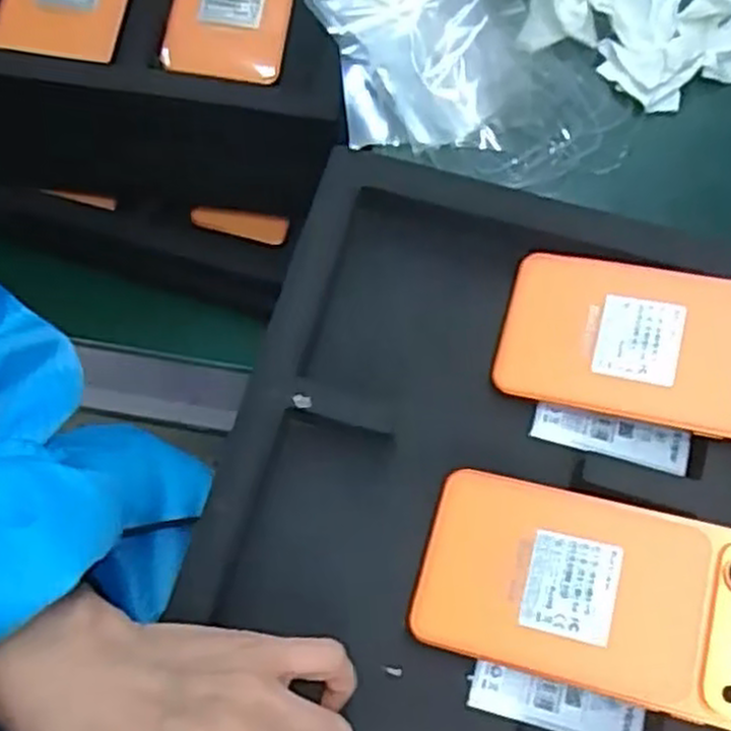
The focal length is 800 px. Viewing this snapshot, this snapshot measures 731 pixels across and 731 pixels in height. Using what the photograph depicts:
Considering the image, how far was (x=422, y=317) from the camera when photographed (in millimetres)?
372

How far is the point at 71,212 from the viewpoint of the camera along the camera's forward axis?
1.994 ft

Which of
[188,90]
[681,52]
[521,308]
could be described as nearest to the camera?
[521,308]

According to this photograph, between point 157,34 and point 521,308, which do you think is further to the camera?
point 157,34

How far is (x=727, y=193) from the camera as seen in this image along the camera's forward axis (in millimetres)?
429

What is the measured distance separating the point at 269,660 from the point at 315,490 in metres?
0.078

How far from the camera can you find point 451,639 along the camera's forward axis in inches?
12.78

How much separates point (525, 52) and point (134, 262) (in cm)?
32.8

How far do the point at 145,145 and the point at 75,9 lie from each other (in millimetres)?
93

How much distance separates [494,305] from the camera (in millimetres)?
380

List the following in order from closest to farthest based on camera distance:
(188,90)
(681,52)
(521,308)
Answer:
(521,308)
(681,52)
(188,90)

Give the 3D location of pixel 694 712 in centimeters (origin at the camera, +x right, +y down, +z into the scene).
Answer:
(12.7, 13.3, 29.4)

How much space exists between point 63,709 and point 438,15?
0.384 meters

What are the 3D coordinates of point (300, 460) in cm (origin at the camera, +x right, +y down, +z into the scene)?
(-2.7, 4.2, 34.9)

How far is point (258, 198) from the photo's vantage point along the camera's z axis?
576 millimetres

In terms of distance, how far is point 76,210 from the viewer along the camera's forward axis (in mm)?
608

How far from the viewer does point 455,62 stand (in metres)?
0.442

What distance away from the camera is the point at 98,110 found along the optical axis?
51.0 cm

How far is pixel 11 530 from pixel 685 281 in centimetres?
30.0

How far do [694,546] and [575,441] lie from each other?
0.073 m

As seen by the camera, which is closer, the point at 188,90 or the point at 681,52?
the point at 681,52

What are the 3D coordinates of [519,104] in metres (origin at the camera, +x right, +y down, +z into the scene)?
(0.086, -0.142, 0.439)
